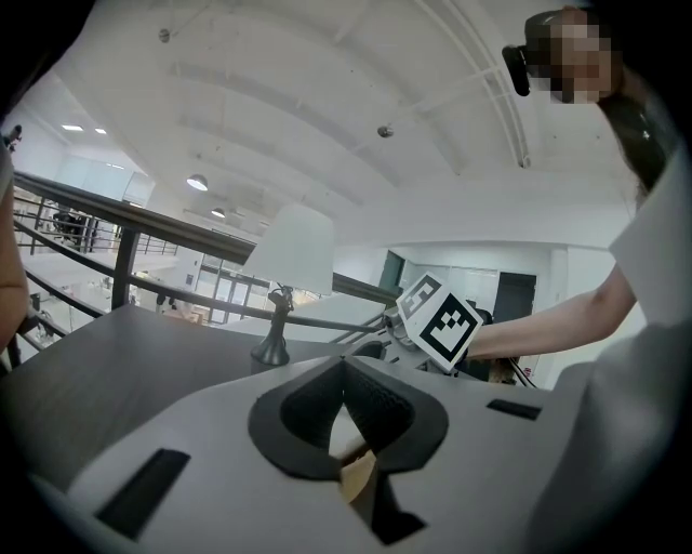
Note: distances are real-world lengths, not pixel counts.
Prompt: Based on this photo, what's the distance between the spot at (417, 253) and the spot at (371, 272)?
Response: Around 4.1ft.

Prompt: Which one's nearer, the spot at (329, 146) or the spot at (417, 253)?
Response: The spot at (329, 146).

Prompt: The spot at (371, 272) further away than the spot at (227, 299)?
Response: No.

Prompt: Is the distance from the camera to the spot at (349, 126) greater than the distance to the spot at (269, 272)?
Response: Yes.

Prompt: Is the spot at (265, 137) at less than 3ft from the camera?
Response: No.

